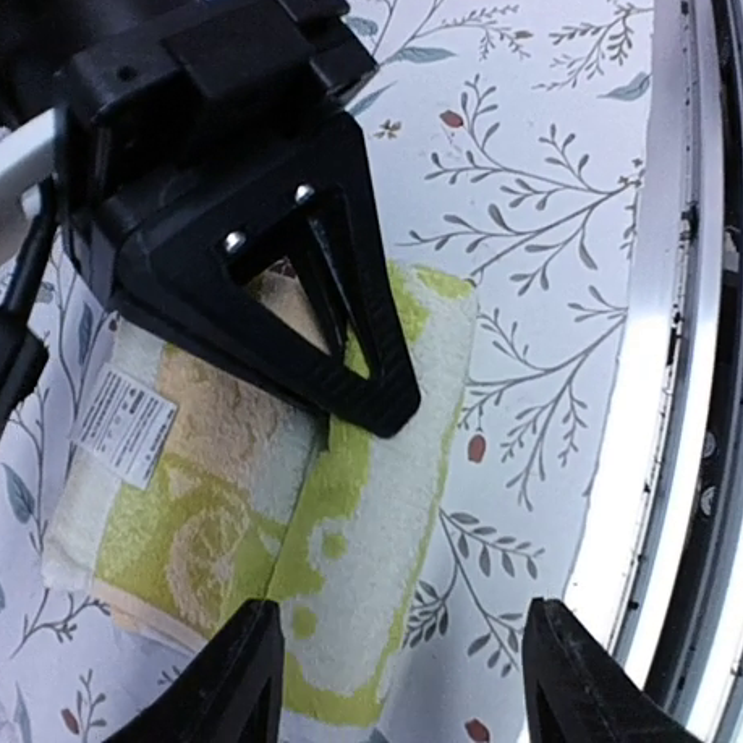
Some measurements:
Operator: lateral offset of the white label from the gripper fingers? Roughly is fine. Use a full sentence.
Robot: Relative to the jaws, the side-to-side position of the white label is 9 cm to the left.
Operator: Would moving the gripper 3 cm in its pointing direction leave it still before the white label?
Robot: yep
